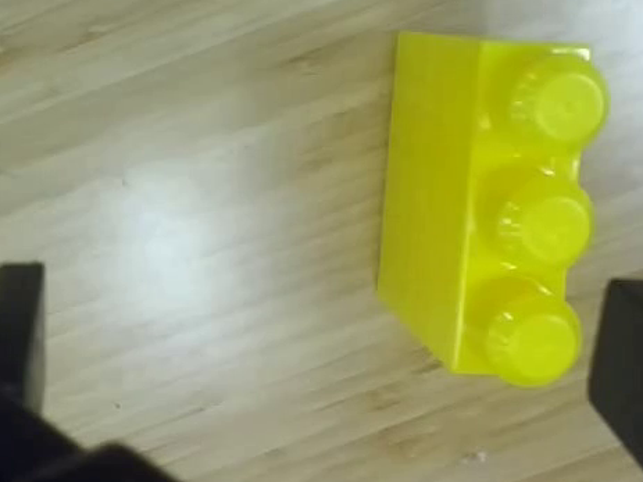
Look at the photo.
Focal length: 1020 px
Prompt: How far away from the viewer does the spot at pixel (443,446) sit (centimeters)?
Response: About 40.1 cm from the camera.

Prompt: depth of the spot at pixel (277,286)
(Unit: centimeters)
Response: I'd estimate 37.2 cm.

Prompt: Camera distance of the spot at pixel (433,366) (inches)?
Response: It's about 15.4 in away.

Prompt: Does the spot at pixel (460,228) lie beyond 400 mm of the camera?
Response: No.

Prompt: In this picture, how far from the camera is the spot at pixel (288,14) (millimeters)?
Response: Estimated at 350 mm.

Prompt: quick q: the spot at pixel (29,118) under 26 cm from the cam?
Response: No.

